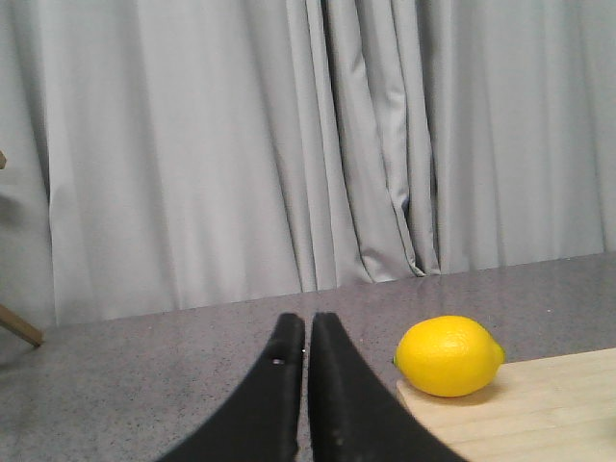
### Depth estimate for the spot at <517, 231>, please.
~820 millimetres.

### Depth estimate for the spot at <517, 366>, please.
~454 millimetres.

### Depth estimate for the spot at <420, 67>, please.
~708 millimetres.

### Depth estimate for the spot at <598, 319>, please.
~573 millimetres.

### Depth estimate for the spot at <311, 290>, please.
~772 millimetres.

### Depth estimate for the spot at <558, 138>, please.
~772 millimetres.

